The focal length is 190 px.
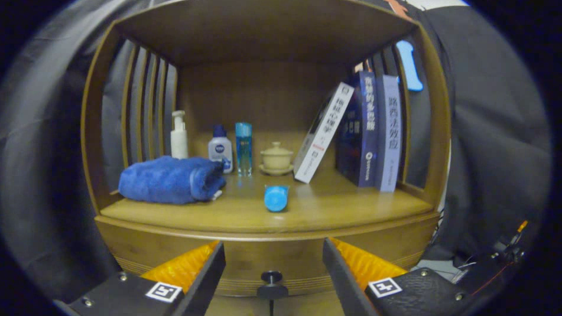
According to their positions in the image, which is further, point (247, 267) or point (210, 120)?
point (210, 120)

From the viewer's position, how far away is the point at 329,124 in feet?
1.239

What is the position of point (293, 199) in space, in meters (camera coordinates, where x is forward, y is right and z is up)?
(0.304, 0.020, -0.077)

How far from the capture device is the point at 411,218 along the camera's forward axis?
22.6cm

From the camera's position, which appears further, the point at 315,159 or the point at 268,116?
the point at 268,116

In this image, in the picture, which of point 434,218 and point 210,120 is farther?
point 210,120

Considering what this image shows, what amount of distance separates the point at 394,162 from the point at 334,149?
0.792ft

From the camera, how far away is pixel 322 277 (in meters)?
0.207

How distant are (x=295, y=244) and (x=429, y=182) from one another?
245 mm

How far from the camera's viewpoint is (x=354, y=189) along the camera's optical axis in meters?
0.346

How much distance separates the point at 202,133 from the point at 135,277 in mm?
506

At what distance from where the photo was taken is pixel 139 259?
0.188 metres

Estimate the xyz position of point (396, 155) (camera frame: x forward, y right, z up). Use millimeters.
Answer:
(316, 216, 10)

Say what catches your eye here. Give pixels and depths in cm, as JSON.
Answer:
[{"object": "small blue bottle", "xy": [276, 198], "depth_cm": 25.3}, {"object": "white pump bottle", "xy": [178, 136], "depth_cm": 41.8}, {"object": "blue folded towel", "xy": [169, 179], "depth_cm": 24.8}, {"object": "countertop", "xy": [340, 209], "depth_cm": 26.0}, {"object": "lidded cup", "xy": [276, 158], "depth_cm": 44.1}, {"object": "tall blue bottle", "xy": [243, 147], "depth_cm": 45.3}]

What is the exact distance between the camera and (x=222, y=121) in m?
0.520

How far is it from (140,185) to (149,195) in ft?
0.072

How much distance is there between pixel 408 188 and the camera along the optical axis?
307 millimetres

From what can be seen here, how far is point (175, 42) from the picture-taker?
0.311 m
